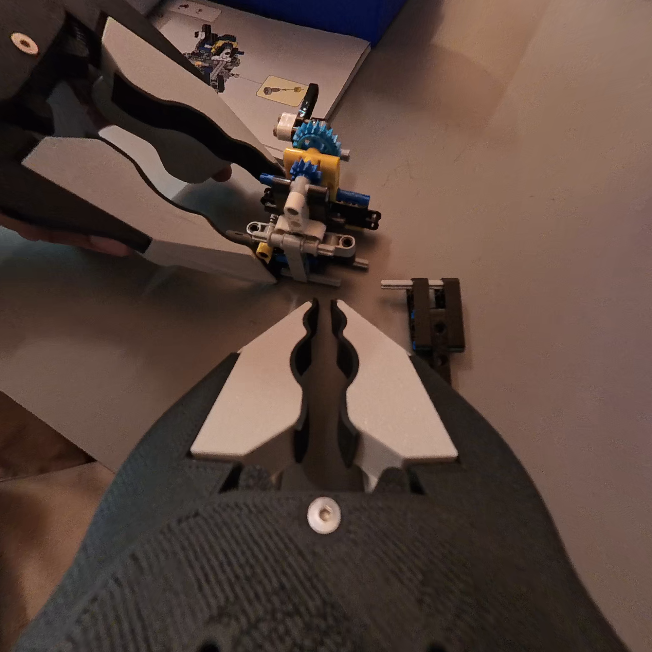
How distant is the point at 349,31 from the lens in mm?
211

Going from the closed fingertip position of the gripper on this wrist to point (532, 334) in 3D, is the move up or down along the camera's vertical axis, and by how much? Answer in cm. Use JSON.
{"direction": "down", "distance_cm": 1.9}

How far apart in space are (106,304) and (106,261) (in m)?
0.029

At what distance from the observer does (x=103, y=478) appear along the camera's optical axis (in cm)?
19.4

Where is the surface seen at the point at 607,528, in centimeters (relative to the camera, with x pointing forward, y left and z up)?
(12.2, -12.5, -9.0)

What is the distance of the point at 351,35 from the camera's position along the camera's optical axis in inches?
8.41

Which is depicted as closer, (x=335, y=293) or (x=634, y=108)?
(x=335, y=293)

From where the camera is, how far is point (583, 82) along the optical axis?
0.195 m

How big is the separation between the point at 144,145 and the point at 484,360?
26.8 cm

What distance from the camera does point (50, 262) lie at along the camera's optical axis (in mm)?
174

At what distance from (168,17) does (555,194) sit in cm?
33.5

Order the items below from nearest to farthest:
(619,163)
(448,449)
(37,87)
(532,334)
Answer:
(448,449)
(37,87)
(532,334)
(619,163)

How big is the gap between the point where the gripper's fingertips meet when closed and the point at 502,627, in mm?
130

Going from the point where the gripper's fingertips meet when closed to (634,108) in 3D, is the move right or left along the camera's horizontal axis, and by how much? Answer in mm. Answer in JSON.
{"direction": "right", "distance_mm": 210}

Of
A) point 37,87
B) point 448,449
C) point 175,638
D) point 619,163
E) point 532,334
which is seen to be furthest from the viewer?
point 619,163

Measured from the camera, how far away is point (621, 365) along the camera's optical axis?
141 millimetres

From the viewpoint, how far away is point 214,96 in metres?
0.135

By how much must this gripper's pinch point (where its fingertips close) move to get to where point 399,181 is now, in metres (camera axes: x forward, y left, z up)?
(0.027, -0.049, 0.080)

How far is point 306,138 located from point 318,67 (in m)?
0.146

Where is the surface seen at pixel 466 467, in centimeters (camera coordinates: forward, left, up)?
(6.2, -3.2, -3.2)

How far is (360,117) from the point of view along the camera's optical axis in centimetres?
19.7

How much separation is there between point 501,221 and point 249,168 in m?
0.154

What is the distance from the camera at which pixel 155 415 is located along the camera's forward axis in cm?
14.5

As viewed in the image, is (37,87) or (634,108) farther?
(634,108)

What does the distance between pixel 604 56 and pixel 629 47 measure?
0.021 m

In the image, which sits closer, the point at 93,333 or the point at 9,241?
the point at 93,333

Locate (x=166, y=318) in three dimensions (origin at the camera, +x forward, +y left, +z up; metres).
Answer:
(0.160, 0.093, 0.004)
